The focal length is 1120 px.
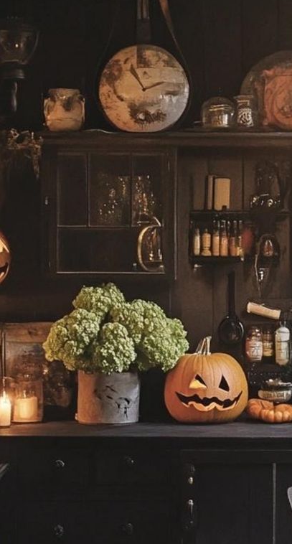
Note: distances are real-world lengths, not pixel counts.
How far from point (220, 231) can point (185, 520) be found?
127cm

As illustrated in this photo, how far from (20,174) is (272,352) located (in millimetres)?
1334

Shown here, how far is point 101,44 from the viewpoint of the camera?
4936 millimetres

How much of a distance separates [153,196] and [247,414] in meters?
1.01

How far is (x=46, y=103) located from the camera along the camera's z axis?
471 cm

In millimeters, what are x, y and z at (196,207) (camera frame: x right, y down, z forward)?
(219, -282, 4895)

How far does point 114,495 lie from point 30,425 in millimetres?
504

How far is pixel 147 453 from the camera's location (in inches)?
169

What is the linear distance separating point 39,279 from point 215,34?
4.30ft

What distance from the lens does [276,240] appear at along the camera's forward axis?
484 centimetres

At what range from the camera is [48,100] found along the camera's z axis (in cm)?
471

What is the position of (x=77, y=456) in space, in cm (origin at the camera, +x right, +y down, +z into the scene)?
(-26, 71, 430)

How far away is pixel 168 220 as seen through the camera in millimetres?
4649

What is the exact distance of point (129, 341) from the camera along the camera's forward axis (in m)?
4.43

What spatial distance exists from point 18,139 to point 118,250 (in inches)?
25.4

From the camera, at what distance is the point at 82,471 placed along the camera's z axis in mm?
4304

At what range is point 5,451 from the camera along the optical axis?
4.30 meters

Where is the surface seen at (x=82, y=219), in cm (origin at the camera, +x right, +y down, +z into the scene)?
(-26, -22, 466)
